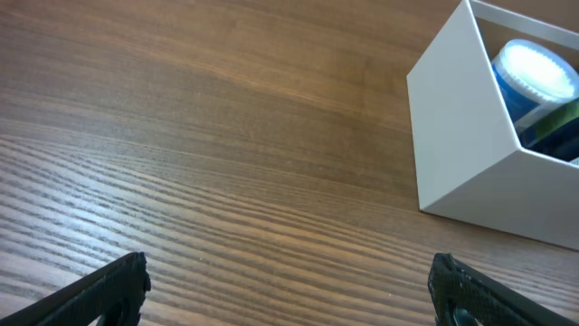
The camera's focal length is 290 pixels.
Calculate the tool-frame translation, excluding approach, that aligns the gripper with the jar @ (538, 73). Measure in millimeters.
The gripper should go 234 millimeters to the right and 28 millimeters up.
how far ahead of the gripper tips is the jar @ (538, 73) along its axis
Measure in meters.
Still 0.212 meters.
